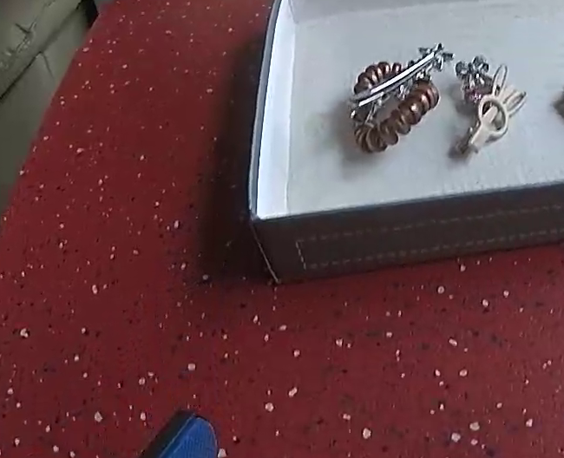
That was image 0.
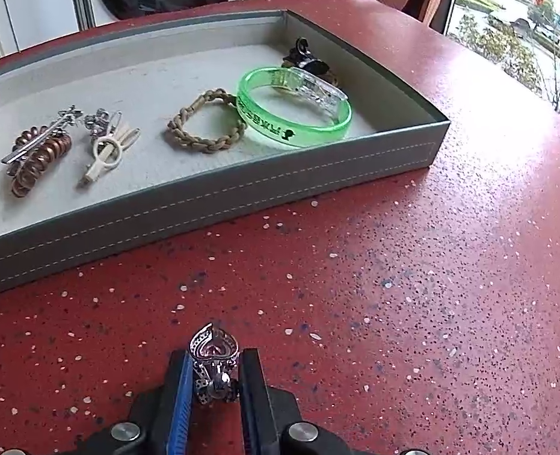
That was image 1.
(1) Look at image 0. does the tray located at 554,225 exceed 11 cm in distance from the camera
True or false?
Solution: True.
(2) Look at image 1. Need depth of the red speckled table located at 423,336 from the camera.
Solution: The red speckled table located at 423,336 sits about 15.2 cm away.
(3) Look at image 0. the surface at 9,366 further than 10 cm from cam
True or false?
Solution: True.
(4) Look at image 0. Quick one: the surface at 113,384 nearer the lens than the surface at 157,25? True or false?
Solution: True.
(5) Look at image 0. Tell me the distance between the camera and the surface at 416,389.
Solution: Maybe 15.8 cm.
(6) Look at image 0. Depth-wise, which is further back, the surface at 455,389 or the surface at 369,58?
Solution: My answer is the surface at 369,58.
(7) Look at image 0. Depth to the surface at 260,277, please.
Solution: The depth is 20.4 cm.
